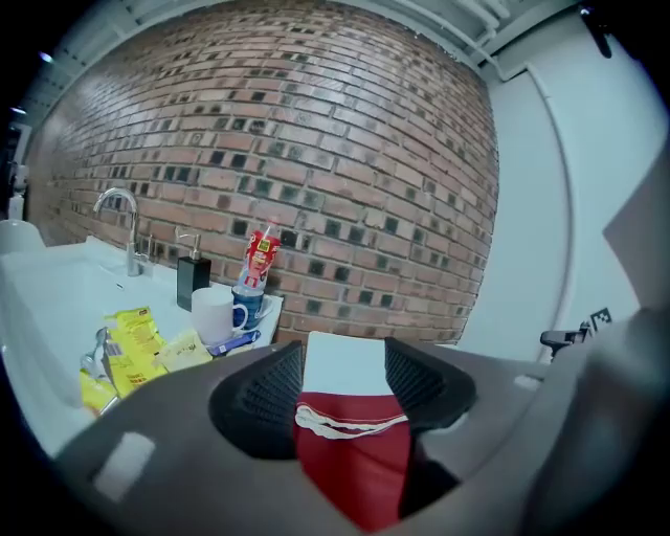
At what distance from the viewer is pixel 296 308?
1.518 ft

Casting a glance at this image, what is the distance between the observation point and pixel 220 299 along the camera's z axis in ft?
0.915

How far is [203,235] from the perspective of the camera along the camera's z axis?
37.0cm

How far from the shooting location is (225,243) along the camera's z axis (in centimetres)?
38.9

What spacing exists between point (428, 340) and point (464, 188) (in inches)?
26.10

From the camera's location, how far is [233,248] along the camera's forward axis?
397 mm

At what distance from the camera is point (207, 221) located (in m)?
0.367

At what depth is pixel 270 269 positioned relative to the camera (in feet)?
1.406

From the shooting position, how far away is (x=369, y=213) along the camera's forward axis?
455 mm

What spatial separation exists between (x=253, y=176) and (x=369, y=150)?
348mm

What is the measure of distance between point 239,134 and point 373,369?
75.8 centimetres

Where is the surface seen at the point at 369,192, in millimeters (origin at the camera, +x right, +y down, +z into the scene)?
(90, -219, 444)

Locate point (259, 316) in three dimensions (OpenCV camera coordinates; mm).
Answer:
(-192, 124, 347)

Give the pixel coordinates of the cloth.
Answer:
[351, 461]

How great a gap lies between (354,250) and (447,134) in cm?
63.1

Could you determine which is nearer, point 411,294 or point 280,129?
point 280,129

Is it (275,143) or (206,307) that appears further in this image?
(275,143)

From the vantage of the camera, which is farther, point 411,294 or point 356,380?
point 411,294
